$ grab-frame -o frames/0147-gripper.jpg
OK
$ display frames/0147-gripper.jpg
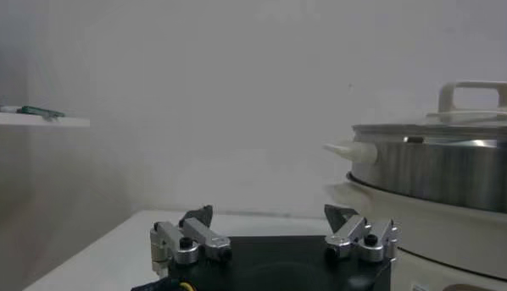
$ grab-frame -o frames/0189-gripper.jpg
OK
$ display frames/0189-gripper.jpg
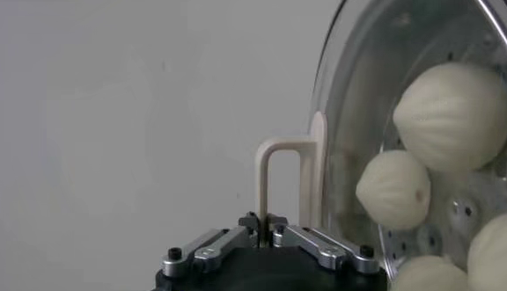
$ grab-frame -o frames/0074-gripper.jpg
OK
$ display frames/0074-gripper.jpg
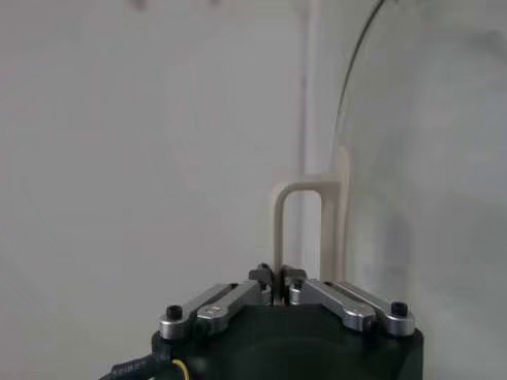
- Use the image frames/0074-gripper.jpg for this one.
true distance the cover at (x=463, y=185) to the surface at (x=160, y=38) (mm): 498
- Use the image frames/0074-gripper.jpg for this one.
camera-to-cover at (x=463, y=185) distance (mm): 166
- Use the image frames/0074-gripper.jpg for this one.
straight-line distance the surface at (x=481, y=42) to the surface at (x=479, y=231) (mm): 87
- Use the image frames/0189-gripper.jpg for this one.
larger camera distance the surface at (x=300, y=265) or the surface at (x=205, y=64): surface at (x=205, y=64)
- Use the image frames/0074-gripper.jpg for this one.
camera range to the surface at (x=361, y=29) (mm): 299
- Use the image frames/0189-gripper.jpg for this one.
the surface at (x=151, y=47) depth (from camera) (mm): 510
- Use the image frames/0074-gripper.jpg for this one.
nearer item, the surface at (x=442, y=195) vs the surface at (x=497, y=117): surface at (x=497, y=117)
